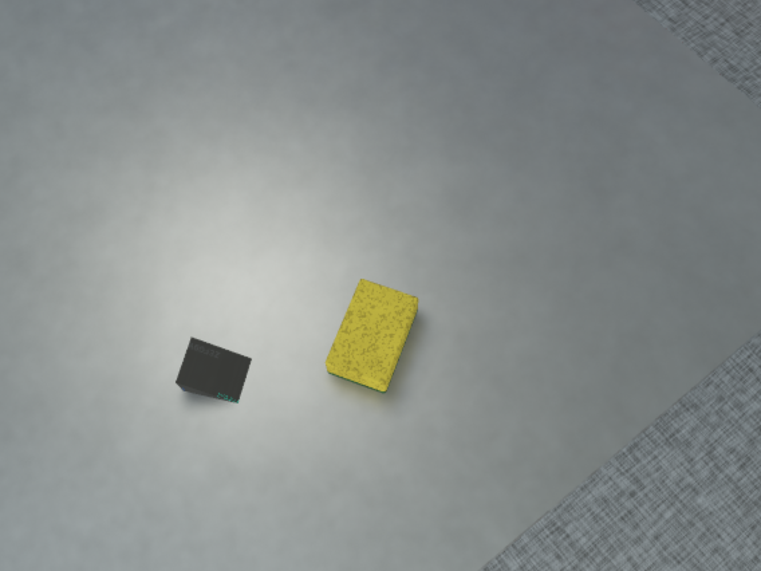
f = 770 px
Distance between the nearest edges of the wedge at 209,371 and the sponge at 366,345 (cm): 8.3 cm
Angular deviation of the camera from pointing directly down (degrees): 23°
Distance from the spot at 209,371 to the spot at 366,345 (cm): 16.7 cm
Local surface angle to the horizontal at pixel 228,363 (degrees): 27°
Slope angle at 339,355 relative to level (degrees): 0°
